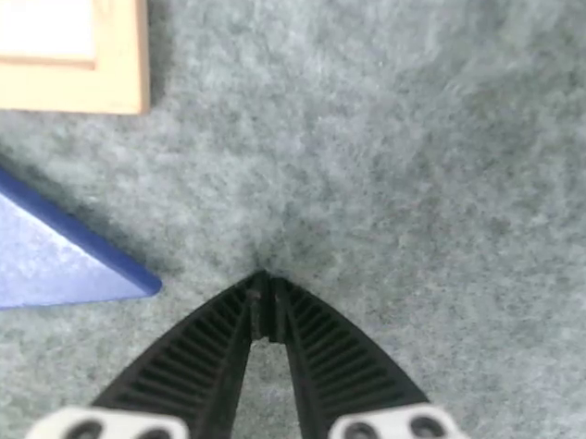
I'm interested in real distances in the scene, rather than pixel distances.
How far apart, point to point, are the spot at pixel x=72, y=143 and the spot at pixel x=199, y=213?
Looks like 1.5 inches.
How far apart, point to point, are the spot at pixel x=232, y=58 and the spot at pixel x=488, y=113?
Looks like 2.8 inches.
How far apart, point to point, are the spot at pixel x=384, y=176 and the spot at pixel x=564, y=244?
Looks like 2.3 inches.
How far does the spot at pixel x=564, y=244 lie from the point of view of this shot?
Roughly 5.0 inches.
